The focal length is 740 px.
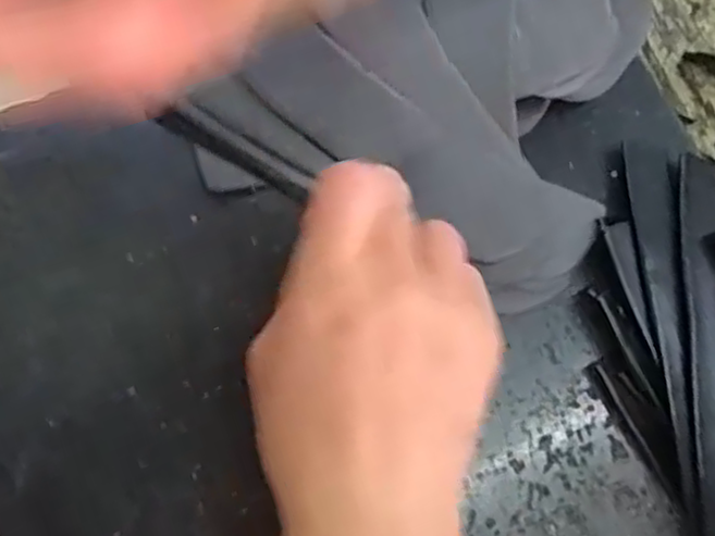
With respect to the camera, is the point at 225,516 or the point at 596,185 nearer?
the point at 225,516

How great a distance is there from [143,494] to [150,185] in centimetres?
11.7

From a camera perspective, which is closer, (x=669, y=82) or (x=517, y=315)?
(x=517, y=315)

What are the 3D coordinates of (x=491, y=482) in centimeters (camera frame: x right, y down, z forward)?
(4.9, 7.8, 27.2)

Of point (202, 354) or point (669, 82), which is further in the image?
point (669, 82)

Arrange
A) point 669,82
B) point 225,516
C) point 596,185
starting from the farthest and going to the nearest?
point 669,82 > point 596,185 > point 225,516

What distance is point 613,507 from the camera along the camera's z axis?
0.884ft

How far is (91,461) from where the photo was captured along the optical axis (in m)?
0.28

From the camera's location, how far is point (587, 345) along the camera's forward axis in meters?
0.28

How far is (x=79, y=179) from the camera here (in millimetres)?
301

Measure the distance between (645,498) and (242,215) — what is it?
0.19 m

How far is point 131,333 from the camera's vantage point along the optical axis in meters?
0.29

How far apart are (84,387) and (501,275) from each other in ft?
0.53

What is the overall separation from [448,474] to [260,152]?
141mm

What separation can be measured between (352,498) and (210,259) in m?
0.12

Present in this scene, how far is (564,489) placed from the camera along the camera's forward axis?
0.27 metres

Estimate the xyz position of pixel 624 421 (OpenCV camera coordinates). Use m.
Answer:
(0.100, 0.057, 0.275)

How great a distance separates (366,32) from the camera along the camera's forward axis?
28.3 centimetres

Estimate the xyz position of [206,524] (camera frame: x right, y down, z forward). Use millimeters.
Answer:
(-53, 90, 269)

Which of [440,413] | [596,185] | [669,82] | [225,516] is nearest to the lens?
[440,413]

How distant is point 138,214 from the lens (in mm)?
297

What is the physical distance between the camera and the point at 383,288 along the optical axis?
8.29 inches

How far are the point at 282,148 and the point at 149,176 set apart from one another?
5.6 cm
